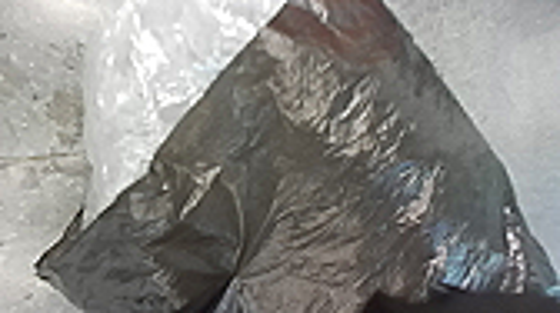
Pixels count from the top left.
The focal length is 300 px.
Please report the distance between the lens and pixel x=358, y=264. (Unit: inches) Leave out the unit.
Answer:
4.9
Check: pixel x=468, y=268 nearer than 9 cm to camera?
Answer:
no
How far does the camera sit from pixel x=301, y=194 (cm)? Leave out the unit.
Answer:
12.0
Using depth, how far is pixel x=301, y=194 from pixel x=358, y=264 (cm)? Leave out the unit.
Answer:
3.8
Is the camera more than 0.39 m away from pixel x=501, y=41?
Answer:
yes
